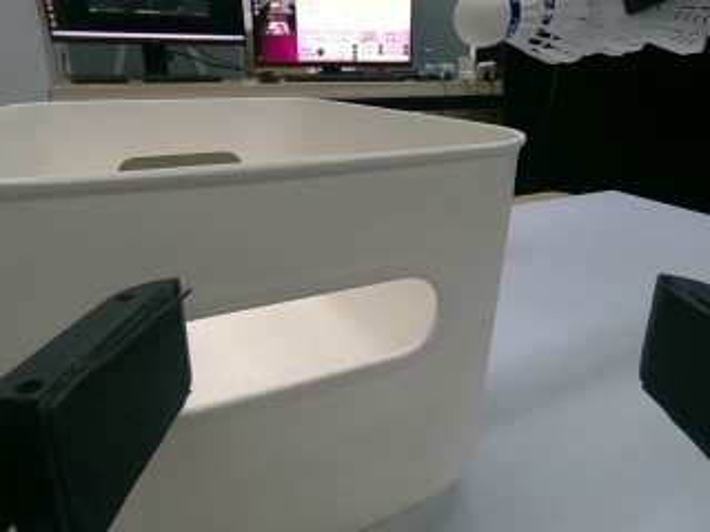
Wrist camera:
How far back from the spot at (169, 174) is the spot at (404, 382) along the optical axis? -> about 5.6 centimeters
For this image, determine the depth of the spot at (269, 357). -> about 29.2 centimeters
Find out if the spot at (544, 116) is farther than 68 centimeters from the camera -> yep
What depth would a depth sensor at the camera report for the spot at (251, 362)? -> about 28.8 centimeters
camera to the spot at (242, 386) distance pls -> about 26.6 centimeters
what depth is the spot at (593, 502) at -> about 19.9 centimeters
